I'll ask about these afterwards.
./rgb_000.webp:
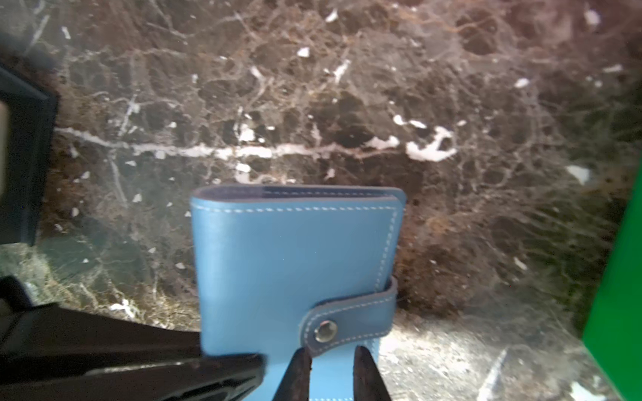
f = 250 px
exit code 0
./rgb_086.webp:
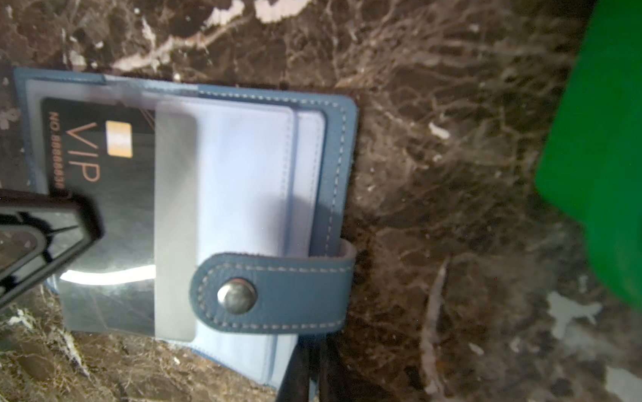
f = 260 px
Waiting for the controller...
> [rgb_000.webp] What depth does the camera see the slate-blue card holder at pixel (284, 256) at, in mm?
86
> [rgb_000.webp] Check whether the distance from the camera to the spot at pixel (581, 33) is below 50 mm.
Nope.
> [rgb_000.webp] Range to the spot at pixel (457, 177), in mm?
113
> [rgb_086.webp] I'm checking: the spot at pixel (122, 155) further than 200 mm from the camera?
Nope.
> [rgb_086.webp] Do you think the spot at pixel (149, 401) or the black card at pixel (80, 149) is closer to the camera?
black card at pixel (80, 149)
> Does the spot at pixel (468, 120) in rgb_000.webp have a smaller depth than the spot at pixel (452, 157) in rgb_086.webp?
Nope.
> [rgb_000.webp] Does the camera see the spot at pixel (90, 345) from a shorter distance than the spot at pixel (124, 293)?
Yep.
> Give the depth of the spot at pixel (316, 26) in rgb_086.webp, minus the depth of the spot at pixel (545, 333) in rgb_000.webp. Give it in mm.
-22
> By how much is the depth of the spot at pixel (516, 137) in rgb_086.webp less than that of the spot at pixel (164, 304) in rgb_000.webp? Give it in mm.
107
